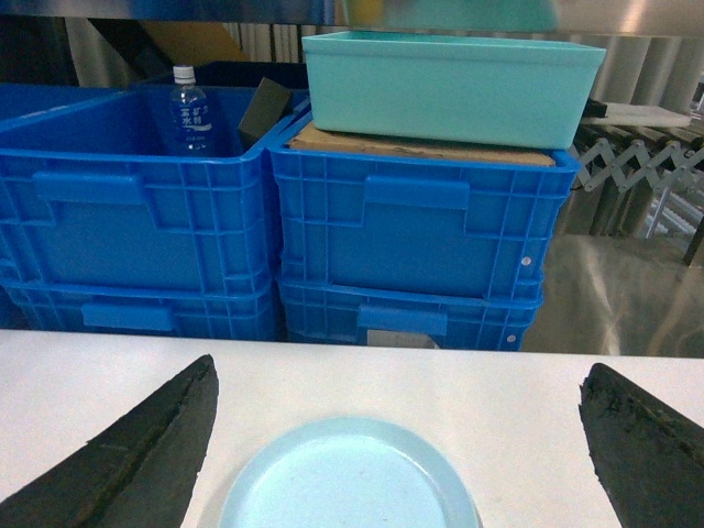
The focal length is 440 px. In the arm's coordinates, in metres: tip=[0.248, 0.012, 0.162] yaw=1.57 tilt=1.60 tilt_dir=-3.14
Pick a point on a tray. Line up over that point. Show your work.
Tray: pixel (350, 476)
Going straight down, the gripper lands: below the picture
Error right in the picture: about -0.016 m
Error up in the picture: about 0.157 m
Picture right, in the arm's axes = (cos(yaw), sin(yaw)) = (cos(1.57), sin(1.57)) = (0.001, 1.000)
Picture up, in the arm's axes = (-sin(yaw), cos(yaw)) = (-1.000, 0.001)
Move = error right * picture right + error up * picture up = -0.016 * (0.001, 1.000) + 0.157 * (-1.000, 0.001) = (-0.157, -0.016) m
New position = tip + move = (0.248, 0.012) + (-0.157, -0.016) = (0.091, -0.004) m
Distance to move = sqrt((-0.157)^2 + (-0.016)^2) = 0.158 m
Lined up to begin with (within 0.02 m)? 0.158 >= 0.02, so no
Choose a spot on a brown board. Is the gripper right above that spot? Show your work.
Brown board: pixel (418, 146)
Going straight down, the gripper lands: below the picture
Error right in the picture: about 0.047 m
Error up in the picture: about 0.415 m
Picture right, in the arm's axes = (cos(yaw), sin(yaw)) = (cos(1.57), sin(1.57)) = (0.001, 1.000)
Picture up, in the arm's axes = (-sin(yaw), cos(yaw)) = (-1.000, 0.001)
Move = error right * picture right + error up * picture up = 0.047 * (0.001, 1.000) + 0.415 * (-1.000, 0.001) = (-0.415, 0.047) m
New position = tip + move = (0.248, 0.012) + (-0.415, 0.047) = (-0.167, 0.059) m
Distance to move = sqrt((-0.415)^2 + 0.047^2) = 0.418 m
Lined up (within 0.02 m)? 0.418 >= 0.02, so no
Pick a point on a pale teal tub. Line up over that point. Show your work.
Pale teal tub: pixel (451, 83)
Going straight down, the gripper lands: below the picture
Error right in the picture: about 0.077 m
Error up in the picture: about 0.422 m
Picture right, in the arm's axes = (cos(yaw), sin(yaw)) = (cos(1.57), sin(1.57)) = (0.001, 1.000)
Picture up, in the arm's axes = (-sin(yaw), cos(yaw)) = (-1.000, 0.001)
Move = error right * picture right + error up * picture up = 0.077 * (0.001, 1.000) + 0.422 * (-1.000, 0.001) = (-0.422, 0.077) m
New position = tip + move = (0.248, 0.012) + (-0.422, 0.077) = (-0.174, 0.089) m
Distance to move = sqrt((-0.422)^2 + 0.077^2) = 0.429 m
Lined up to begin with (within 0.02 m)? 0.429 >= 0.02, so no
